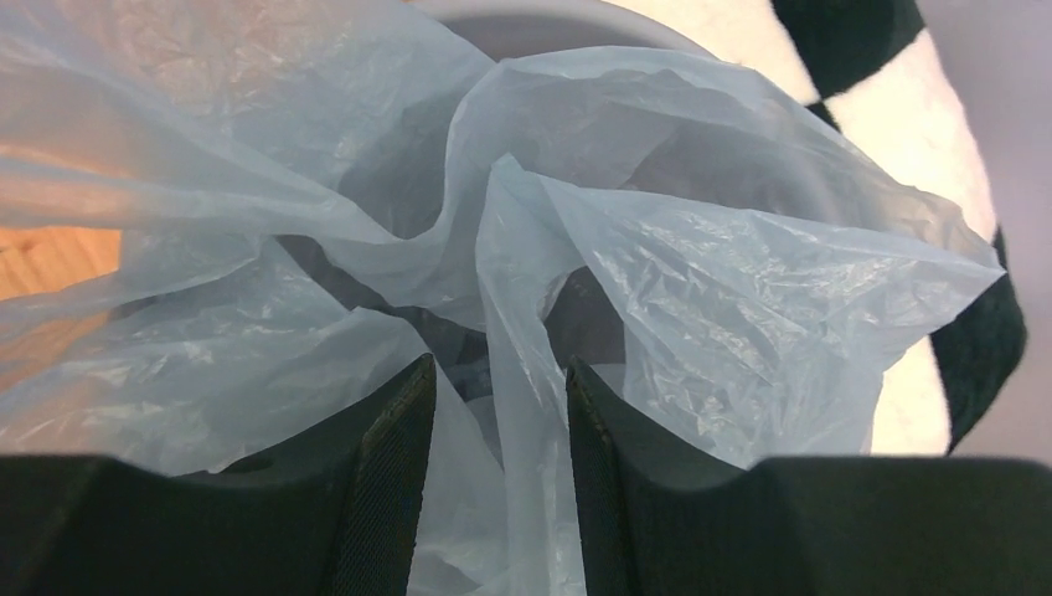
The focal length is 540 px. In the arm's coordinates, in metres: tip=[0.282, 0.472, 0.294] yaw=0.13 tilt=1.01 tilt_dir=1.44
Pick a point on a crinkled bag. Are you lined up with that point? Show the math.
Crinkled bag: pixel (268, 118)
Where the gripper would land if it went straight down: (499, 364)
Gap right in the image ≈ -0.060 m
Gap up in the image ≈ 0.054 m
Image right, in the arm's axes = (cos(yaw), sin(yaw)) = (cos(0.13), sin(0.13)) = (0.992, 0.130)
Image up, in the arm's axes = (-sin(yaw), cos(yaw)) = (-0.130, 0.992)
Move = gap right × image right + gap up × image up = -0.060 × (0.992, 0.130) + 0.054 × (-0.130, 0.992) = (-0.067, 0.046) m
Target = tip + move = (0.282, 0.472) + (-0.067, 0.046) = (0.215, 0.518) m
Distance to move = √((-0.067)² + 0.046²) = 0.081 m
Lined up (within 0.02 m)? 0.081 ≥ 0.02, so no
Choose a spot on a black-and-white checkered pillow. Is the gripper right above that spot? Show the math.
Black-and-white checkered pillow: pixel (841, 50)
Where the gripper would land if it went straight down: (499, 364)
Gap right in the image ≈ 0.226 m
Gap up in the image ≈ 0.173 m
Image right, in the arm's axes = (cos(yaw), sin(yaw)) = (cos(0.13), sin(0.13)) = (0.992, 0.130)
Image up, in the arm's axes = (-sin(yaw), cos(yaw)) = (-0.130, 0.992)
Move = gap right × image right + gap up × image up = 0.226 × (0.992, 0.130) + 0.173 × (-0.130, 0.992) = (0.202, 0.201) m
Target = tip + move = (0.282, 0.472) + (0.202, 0.201) = (0.484, 0.673) m
Distance to move = √(0.202² + 0.201²) = 0.285 m
Lined up (within 0.02 m)? 0.285 ≥ 0.02, so no
